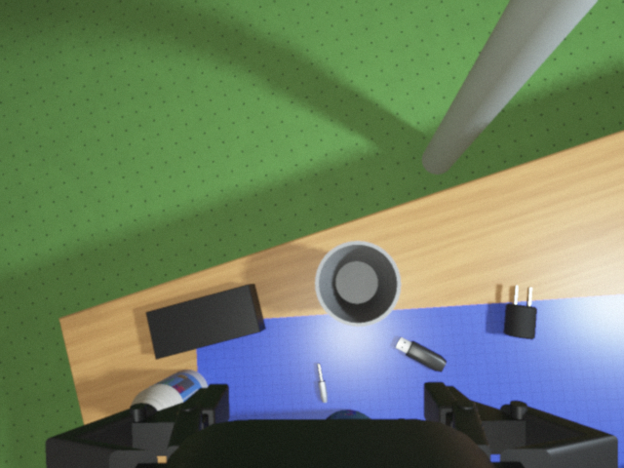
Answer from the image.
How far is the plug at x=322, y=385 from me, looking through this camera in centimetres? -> 41.8 cm
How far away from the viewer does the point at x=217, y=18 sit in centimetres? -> 138.0 cm
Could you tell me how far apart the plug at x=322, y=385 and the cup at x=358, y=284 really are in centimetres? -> 10.7 cm
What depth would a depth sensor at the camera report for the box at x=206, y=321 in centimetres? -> 41.5 cm
